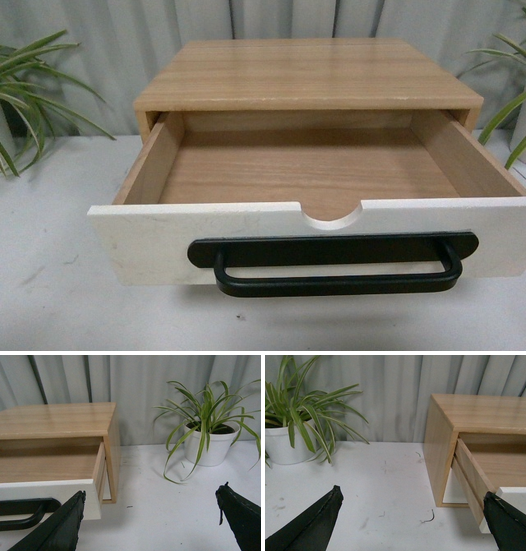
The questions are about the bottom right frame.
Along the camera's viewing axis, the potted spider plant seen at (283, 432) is 48.1 cm out.
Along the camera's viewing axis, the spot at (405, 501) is 44.8 cm out.
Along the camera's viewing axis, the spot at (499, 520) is 8.6 cm out.
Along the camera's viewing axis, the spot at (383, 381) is 57.9 cm out.
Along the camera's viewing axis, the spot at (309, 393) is 58.5 cm out.
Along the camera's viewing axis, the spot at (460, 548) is 34.5 cm out.
